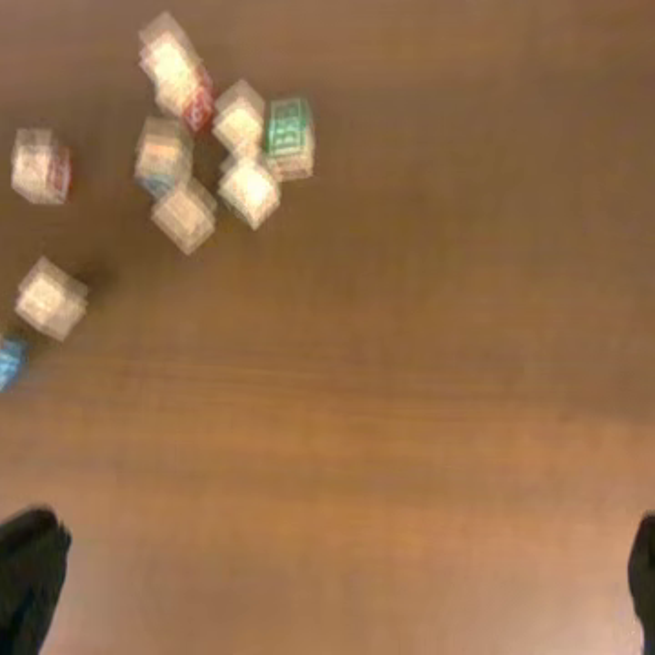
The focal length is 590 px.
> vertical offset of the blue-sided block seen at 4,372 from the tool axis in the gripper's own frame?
down: 0.142 m
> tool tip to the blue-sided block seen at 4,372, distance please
0.426 m
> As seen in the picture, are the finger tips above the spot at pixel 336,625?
yes
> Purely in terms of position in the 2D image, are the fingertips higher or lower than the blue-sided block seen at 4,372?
lower
